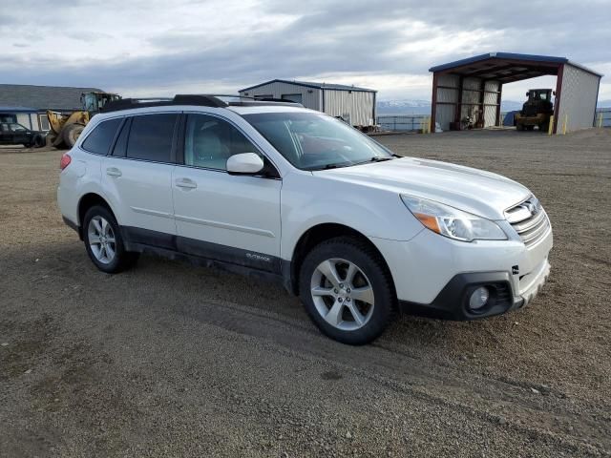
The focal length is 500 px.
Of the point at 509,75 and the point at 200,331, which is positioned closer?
the point at 200,331

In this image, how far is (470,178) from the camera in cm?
409

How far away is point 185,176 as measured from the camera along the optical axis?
14.8ft

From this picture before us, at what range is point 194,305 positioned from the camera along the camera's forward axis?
4.64 m

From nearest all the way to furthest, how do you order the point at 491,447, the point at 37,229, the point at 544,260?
1. the point at 491,447
2. the point at 544,260
3. the point at 37,229

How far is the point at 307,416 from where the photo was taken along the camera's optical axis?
2941 millimetres

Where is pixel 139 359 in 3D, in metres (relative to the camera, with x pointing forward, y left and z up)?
(3.68, 1.21, -0.96)

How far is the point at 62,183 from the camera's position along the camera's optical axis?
5.91 meters

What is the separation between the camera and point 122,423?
9.62 ft

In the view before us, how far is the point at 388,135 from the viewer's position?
35562 millimetres

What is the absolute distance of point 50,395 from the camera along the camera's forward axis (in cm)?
324

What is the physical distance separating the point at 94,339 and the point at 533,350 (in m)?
3.35

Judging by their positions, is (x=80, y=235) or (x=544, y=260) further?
(x=80, y=235)

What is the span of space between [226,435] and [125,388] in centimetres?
90

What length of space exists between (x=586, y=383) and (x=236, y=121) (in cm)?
324

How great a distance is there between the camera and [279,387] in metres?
3.25

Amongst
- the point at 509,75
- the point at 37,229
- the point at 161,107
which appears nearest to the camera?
the point at 161,107

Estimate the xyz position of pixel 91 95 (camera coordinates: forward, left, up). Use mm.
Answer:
(28859, 12340, 7668)

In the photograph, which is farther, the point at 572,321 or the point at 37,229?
the point at 37,229

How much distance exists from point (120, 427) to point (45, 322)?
196cm

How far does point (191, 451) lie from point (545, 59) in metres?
35.6

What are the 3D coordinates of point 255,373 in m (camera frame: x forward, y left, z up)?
(3.43, 0.34, -0.99)

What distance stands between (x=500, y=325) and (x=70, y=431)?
10.3ft
